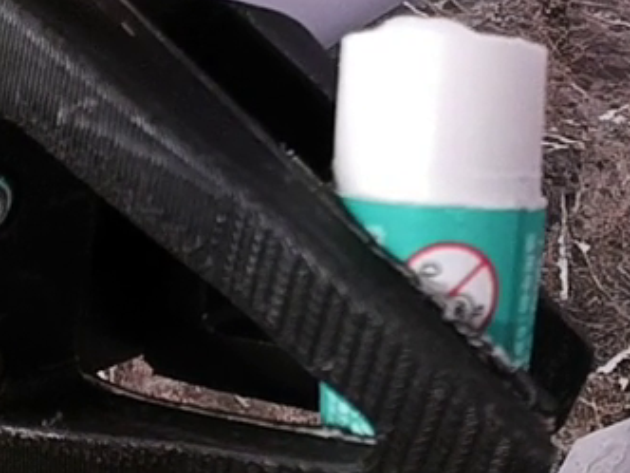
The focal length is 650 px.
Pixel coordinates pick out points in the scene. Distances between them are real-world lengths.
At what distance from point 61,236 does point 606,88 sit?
1.612 ft

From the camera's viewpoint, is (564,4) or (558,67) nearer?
(558,67)

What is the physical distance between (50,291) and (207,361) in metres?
0.029

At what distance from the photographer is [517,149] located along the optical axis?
2.36 inches

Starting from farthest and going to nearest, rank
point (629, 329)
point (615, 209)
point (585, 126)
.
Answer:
point (585, 126)
point (615, 209)
point (629, 329)

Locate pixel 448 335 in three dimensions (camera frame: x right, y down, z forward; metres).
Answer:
(0.011, 0.009, 0.055)

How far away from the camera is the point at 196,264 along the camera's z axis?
5.8 cm

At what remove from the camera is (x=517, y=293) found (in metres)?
0.061

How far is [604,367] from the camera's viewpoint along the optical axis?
0.338m

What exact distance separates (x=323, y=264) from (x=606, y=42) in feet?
1.783

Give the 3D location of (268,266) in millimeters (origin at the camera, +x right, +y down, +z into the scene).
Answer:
(-4, 3, 56)

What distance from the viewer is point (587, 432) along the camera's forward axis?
320 millimetres

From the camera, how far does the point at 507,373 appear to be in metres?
0.054

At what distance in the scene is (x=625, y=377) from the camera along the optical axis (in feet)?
1.081

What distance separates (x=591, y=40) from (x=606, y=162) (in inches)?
5.93

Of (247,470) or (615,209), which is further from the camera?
(615,209)

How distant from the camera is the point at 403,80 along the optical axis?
0.059 metres

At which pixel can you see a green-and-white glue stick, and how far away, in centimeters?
[439, 257], 5.9 centimeters
